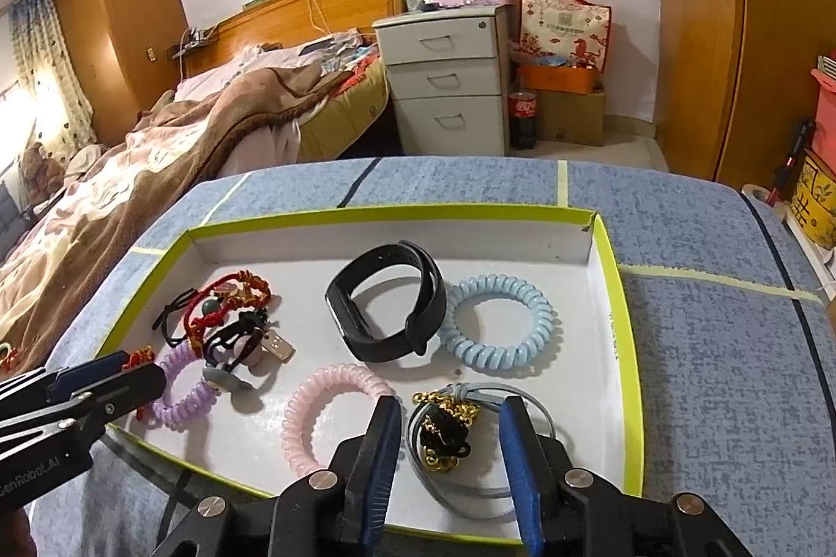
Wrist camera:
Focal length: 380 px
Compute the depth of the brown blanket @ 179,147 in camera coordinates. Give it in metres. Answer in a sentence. The brown blanket @ 179,147 is at a depth of 0.791 m.
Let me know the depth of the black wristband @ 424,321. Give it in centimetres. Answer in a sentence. The distance between the lens and the black wristband @ 424,321 is 15.5 cm.
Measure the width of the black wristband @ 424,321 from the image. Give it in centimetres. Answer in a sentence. Side to side, the width of the black wristband @ 424,321 is about 5.0 cm.
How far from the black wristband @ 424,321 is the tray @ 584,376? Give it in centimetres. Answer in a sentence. The black wristband @ 424,321 lies at a distance from the tray @ 584,376 of about 7.1 cm.
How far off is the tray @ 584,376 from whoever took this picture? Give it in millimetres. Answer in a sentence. Relative to the camera, the tray @ 584,376 sits at a depth of 151 mm.
